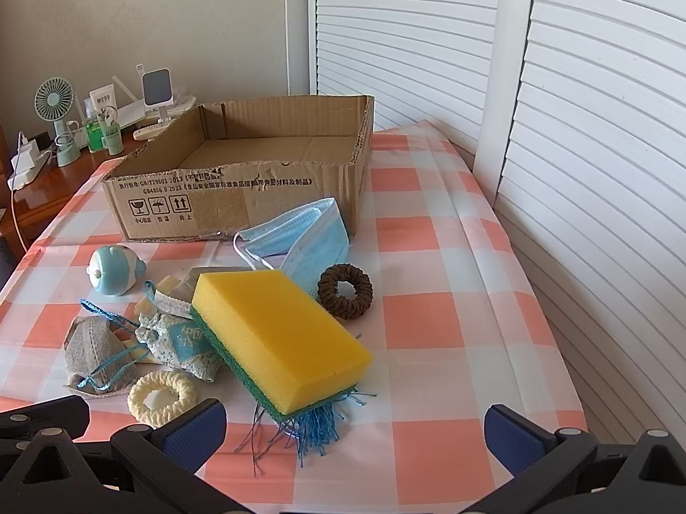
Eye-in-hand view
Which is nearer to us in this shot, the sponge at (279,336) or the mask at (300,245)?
The sponge.
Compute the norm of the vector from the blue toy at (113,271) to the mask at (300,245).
Approximately 166 millimeters.
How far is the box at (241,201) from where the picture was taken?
Approximately 340 millimeters.
